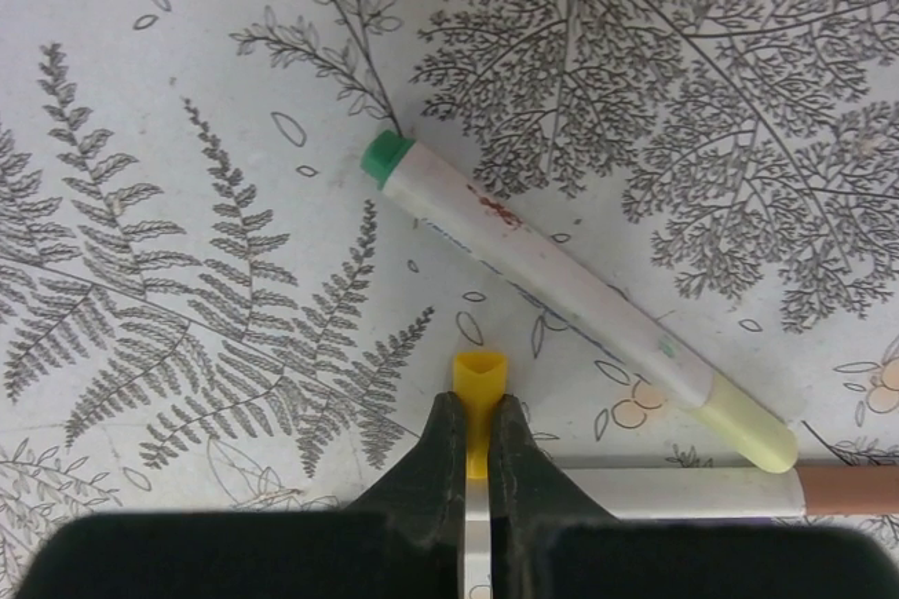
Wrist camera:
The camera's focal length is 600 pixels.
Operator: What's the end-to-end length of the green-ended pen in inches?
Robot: 4.8 inches.
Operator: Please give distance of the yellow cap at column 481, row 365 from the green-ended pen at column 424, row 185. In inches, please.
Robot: 1.8 inches.
